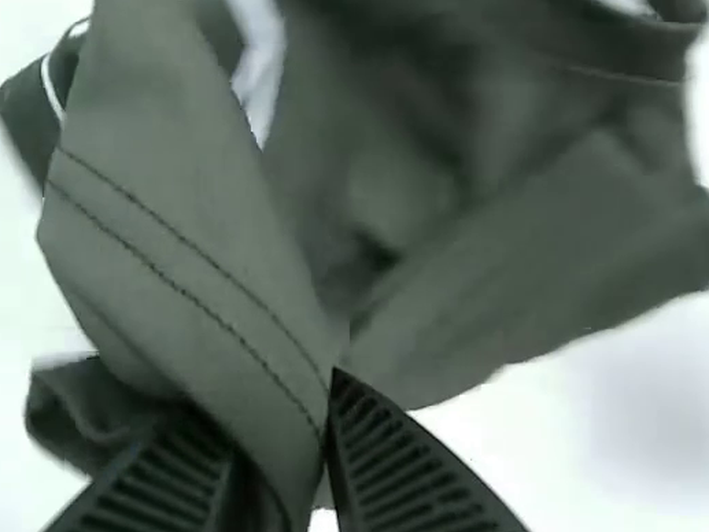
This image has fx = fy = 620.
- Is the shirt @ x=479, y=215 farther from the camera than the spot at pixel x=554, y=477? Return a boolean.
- false
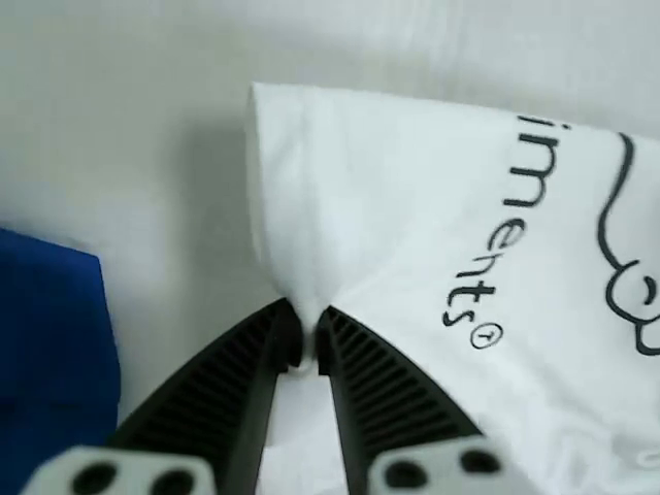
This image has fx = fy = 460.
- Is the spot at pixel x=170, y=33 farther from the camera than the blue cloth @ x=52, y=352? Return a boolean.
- false
